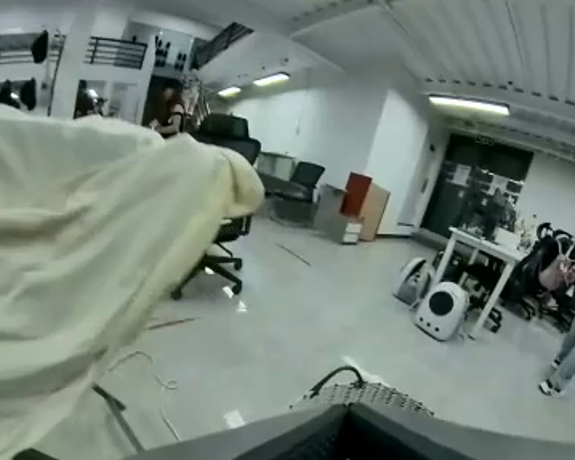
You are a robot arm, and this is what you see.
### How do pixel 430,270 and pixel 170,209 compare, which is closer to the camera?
Pixel 170,209

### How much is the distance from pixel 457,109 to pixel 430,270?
3.82m

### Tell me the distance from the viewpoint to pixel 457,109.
3.76m

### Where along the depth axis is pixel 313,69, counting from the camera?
4.60m

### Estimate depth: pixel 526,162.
3.40m

